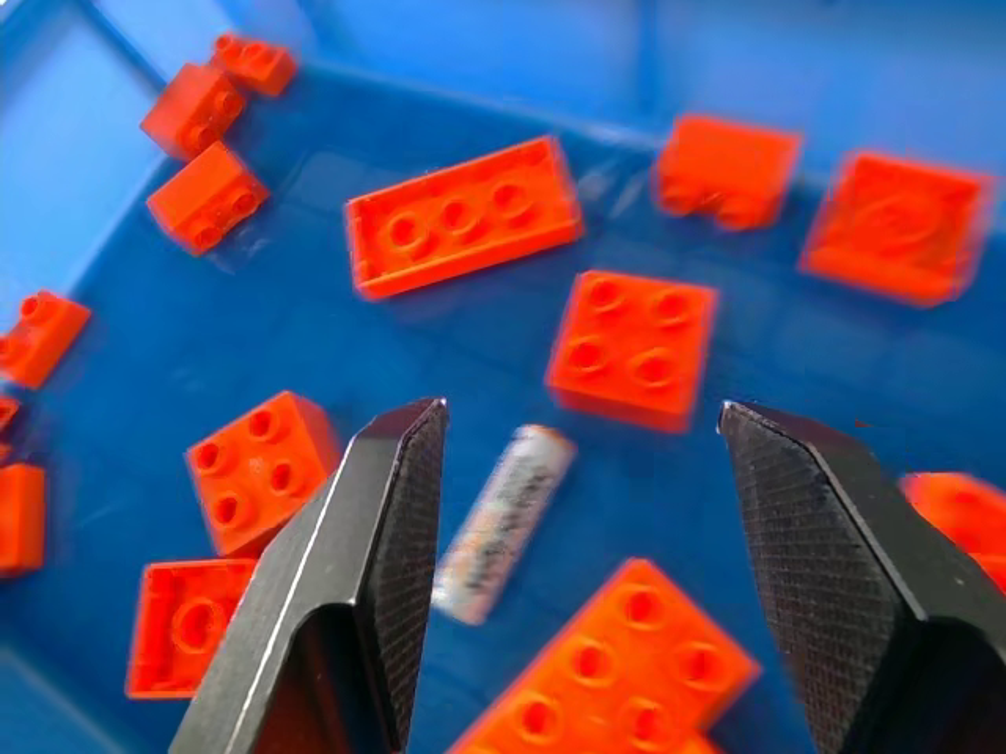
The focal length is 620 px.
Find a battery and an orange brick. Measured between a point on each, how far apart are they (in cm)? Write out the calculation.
Battery: at (483, 553), depth ≈ 13.9 cm
Orange brick: at (257, 470), depth ≈ 15.0 cm
Gap across the image ≈ 5.8 cm
Depth gap = 15.0 − 13.9 = 1.1 cm
Total distance = √(gap across the image² + depth gap²) = √(5.8² + 1.1²) = 5.9 cm
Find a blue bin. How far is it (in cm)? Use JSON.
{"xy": [411, 87], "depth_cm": 20.0}
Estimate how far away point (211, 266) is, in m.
0.196
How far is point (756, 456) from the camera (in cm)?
9.1
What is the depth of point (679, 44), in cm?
15.1
